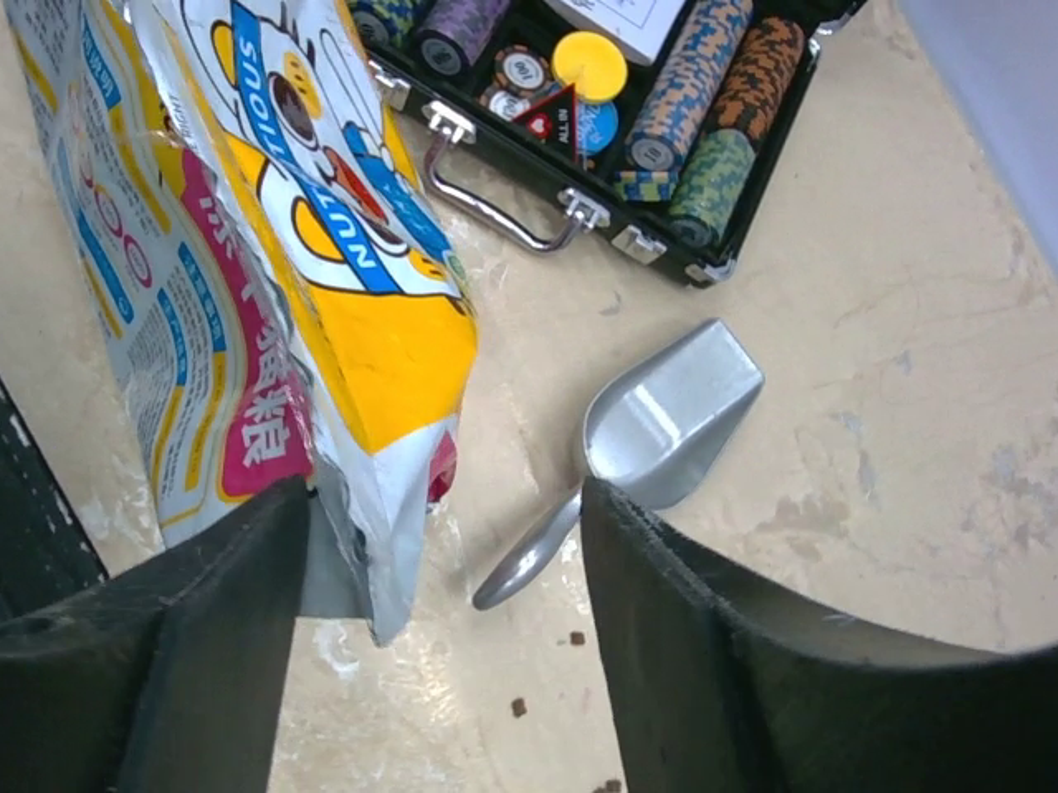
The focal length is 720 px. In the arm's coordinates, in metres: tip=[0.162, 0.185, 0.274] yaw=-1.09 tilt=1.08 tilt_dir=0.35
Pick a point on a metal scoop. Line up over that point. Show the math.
Metal scoop: pixel (667, 412)
Where the gripper would land: (331, 570)
Offset right in the picture ≈ 0.197 m
Offset up in the picture ≈ 0.095 m
Picture right, in the arm's axes = (cos(yaw), sin(yaw)) = (cos(-1.09), sin(-1.09)) = (0.462, -0.887)
Picture up, in the arm's axes = (-sin(yaw), cos(yaw)) = (0.887, 0.462)
Move = offset right × picture right + offset up × picture up = 0.197 × (0.462, -0.887) + 0.095 × (0.887, 0.462) = (0.175, -0.131) m
Target = tip + move = (0.162, 0.185) + (0.175, -0.131) = (0.337, 0.054) m
Length of the move = √(0.175² + (-0.131)²) = 0.219 m
Lined up before moving (within 0.02 m)? 0.219 ≥ 0.02, so no
